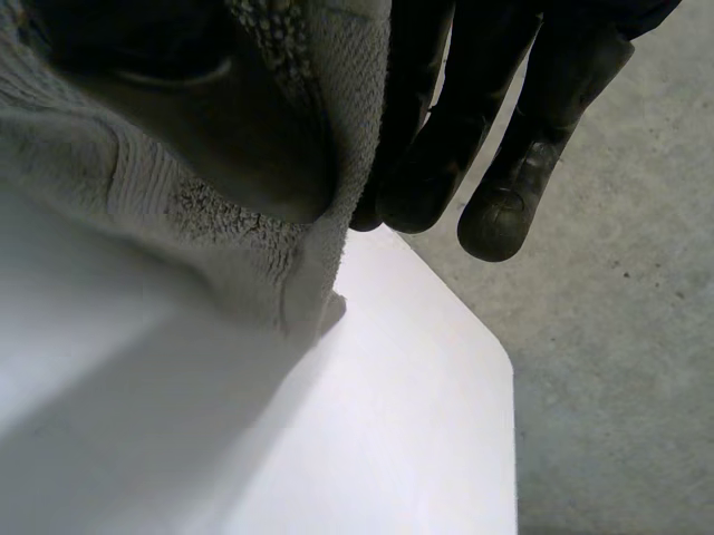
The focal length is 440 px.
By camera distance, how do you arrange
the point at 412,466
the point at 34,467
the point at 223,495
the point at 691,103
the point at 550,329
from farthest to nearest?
the point at 550,329, the point at 691,103, the point at 412,466, the point at 223,495, the point at 34,467

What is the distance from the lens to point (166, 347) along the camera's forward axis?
0.28 meters

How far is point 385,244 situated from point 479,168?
0.575ft

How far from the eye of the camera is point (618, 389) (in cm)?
68.4

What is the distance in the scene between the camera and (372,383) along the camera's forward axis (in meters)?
0.40

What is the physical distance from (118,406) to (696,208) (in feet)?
2.25

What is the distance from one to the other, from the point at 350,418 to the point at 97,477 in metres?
0.19

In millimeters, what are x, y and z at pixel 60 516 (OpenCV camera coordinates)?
(-130, 112, 193)

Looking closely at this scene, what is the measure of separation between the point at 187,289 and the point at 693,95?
61.8 cm

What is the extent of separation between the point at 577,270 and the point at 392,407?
39.8 cm

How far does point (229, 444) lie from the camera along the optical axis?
270 millimetres

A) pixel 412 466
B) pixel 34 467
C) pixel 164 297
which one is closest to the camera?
pixel 34 467

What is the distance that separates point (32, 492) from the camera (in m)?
0.19

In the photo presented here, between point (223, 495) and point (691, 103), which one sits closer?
point (223, 495)

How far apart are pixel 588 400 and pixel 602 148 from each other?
39.9cm

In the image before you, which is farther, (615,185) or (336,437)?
(615,185)

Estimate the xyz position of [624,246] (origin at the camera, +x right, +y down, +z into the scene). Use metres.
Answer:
(0.381, -0.024, 0.613)

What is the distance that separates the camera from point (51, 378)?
8.84 inches

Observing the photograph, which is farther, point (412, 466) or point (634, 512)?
point (634, 512)

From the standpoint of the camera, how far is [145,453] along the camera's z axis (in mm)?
234

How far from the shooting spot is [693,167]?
0.56m

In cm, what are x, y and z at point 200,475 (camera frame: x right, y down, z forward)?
(-8.6, 11.9, 24.6)

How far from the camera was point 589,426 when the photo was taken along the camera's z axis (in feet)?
2.37
